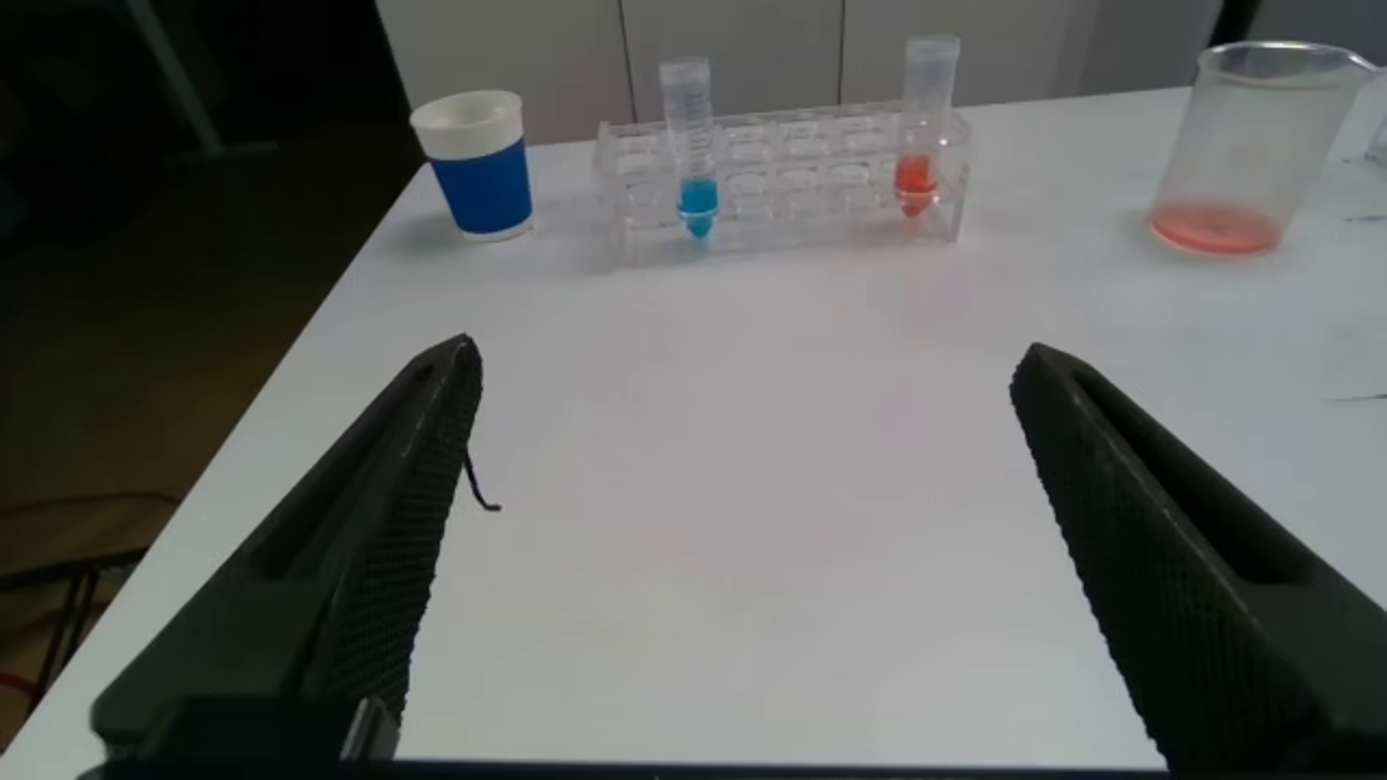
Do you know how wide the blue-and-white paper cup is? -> Close to 6.3 cm.
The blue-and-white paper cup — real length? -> 10.8 cm.
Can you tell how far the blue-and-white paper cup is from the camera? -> It's roughly 46.7 cm from the lens.
